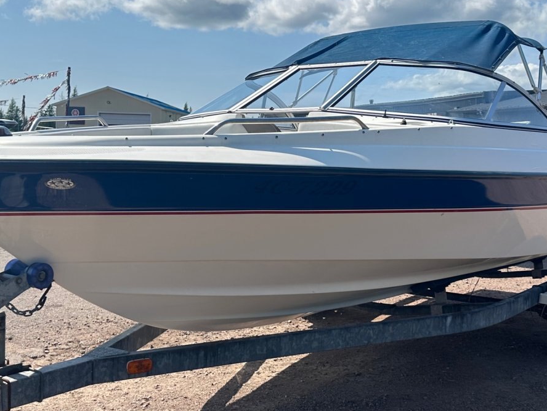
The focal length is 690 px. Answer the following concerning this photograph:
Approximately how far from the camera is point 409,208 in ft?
11.6

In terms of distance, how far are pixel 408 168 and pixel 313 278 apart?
743mm

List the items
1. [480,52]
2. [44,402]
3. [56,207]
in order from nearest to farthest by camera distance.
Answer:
[56,207], [44,402], [480,52]

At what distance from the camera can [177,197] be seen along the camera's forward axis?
3001mm

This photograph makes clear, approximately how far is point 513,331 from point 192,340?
2.57 meters

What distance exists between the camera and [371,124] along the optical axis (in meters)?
3.89

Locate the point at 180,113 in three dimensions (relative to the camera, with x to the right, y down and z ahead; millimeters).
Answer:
(-1149, -1136, 8600)

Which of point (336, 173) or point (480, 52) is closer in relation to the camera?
point (336, 173)

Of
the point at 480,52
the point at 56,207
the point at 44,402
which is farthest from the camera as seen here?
the point at 480,52

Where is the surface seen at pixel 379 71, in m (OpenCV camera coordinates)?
(0.68, -0.86, 4.41)

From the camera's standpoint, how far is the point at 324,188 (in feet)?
10.6

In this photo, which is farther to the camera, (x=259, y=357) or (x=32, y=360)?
(x=32, y=360)

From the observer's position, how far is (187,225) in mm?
3062

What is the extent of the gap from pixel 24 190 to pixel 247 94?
210cm

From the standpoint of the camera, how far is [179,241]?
3090 mm

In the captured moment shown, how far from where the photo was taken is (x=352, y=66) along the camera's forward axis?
4.46 meters

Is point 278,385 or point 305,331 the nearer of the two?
point 305,331

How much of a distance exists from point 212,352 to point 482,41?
2.94 m

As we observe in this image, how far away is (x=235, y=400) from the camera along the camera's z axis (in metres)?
4.00

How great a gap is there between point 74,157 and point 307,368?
233 cm

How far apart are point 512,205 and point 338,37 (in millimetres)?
1801

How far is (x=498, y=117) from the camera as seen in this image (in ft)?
14.7

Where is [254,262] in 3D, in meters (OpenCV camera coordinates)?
(-0.09, 0.27, 3.26)
